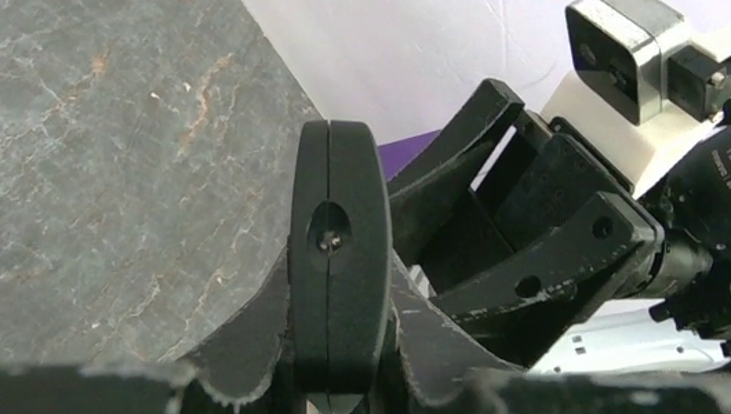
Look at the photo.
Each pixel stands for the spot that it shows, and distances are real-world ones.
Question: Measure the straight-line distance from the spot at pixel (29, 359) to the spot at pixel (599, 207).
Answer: 35.3 cm

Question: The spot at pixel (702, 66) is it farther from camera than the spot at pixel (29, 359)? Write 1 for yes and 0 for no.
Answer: 0

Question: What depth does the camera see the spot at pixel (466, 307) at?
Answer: 21.6 cm

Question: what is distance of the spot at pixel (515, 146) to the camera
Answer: 26.4 cm

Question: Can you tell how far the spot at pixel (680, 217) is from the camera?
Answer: 27.4 cm

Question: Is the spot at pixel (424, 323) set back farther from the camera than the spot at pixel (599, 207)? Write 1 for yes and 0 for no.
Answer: 0

